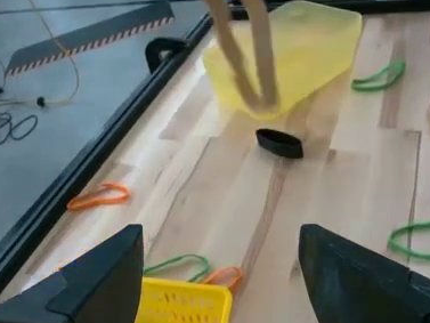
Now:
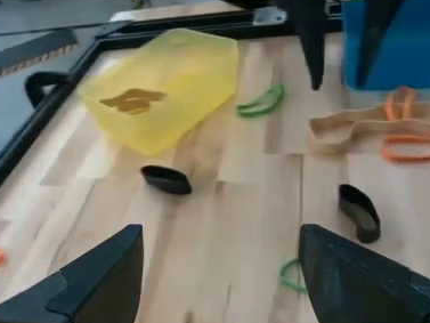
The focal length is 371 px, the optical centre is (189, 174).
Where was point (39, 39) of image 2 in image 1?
[137, 11]
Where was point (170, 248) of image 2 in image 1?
[280, 203]
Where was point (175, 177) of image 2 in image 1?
[287, 141]
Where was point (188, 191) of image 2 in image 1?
[300, 155]
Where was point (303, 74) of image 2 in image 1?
[427, 52]
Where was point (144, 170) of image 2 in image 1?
[258, 133]
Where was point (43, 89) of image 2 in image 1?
[160, 54]
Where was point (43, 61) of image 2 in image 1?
[140, 31]
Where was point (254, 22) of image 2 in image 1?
out of view
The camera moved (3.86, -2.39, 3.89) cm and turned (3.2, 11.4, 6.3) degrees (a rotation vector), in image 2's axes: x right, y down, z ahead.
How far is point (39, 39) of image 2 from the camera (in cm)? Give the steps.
In image 1: (137, 11)
Lens distortion: small
Corrected for the turn = (137, 11) rotated by (-3.2, -11.4, -6.3) degrees = (43, 38)
Shift in x = 43 − 39 = 4 px, too small to triangulate
Estimated depth ≈ 325.1 cm
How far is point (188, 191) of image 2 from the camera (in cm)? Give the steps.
In image 1: (300, 155)
Lens distortion: small
Corrected for the turn = (300, 155) rotated by (-3.2, -11.4, -6.3) degrees = (222, 168)
Shift in x = 222 − 188 = 34 px
Pixels from centre = 222 − 189 = 33 px
Depth = (focal length × move right − pixels from centre × move ahead) / shift = (371 × 3.86 − 33 × 3.89) / 34 = (1432.06 − 128.37) / 34 = 1303.69 / 34 = 38.3 cm
